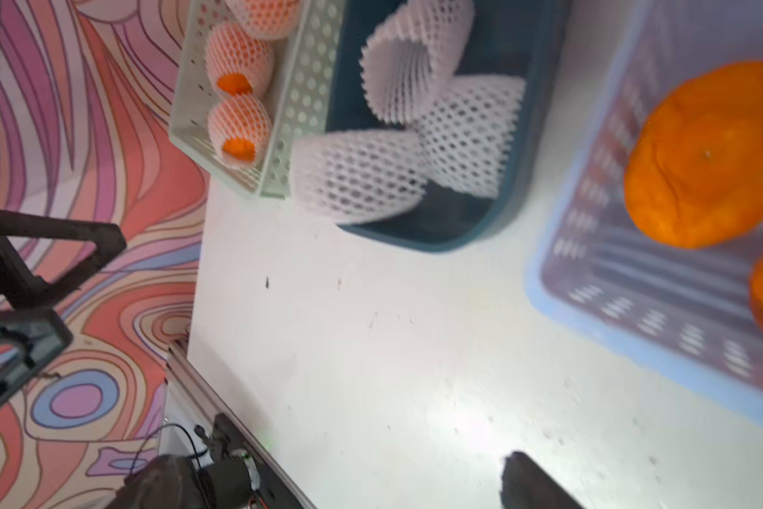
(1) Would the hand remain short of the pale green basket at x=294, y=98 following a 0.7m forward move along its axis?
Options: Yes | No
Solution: No
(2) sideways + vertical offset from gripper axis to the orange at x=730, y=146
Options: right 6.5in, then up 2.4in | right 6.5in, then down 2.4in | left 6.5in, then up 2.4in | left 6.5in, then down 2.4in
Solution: right 6.5in, then up 2.4in
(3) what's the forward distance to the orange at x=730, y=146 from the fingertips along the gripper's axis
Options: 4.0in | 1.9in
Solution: 4.0in
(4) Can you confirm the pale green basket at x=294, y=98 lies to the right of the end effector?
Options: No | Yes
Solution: No
